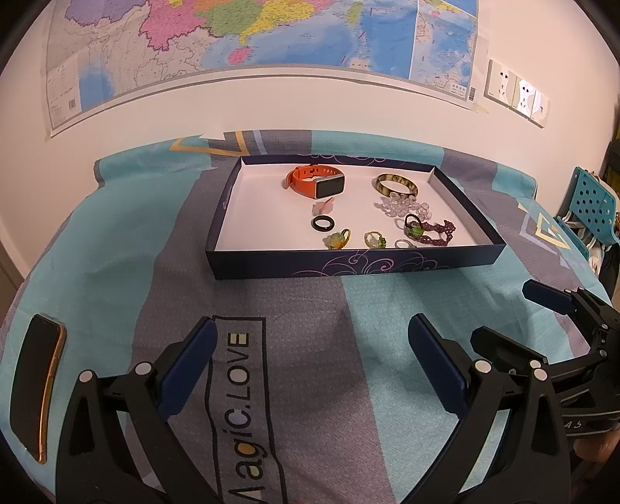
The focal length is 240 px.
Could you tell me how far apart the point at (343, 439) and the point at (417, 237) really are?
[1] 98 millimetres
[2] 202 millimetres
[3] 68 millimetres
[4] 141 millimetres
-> 2
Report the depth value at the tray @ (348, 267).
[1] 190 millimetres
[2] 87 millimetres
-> 1
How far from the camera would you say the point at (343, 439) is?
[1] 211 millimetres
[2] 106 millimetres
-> 2
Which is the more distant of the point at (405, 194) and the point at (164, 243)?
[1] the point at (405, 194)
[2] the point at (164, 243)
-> 1
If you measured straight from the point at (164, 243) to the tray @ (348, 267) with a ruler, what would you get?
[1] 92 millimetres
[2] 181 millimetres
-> 2
